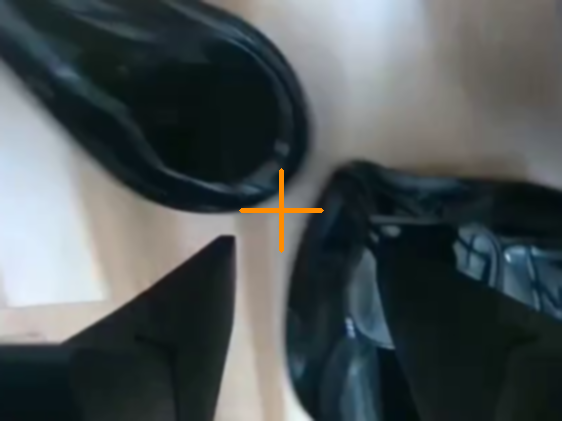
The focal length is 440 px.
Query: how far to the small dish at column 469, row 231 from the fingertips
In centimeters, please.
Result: 3.7 centimeters
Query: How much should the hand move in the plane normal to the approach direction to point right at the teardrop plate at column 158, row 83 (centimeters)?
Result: 3.5 centimeters to the left and 4.1 centimeters up
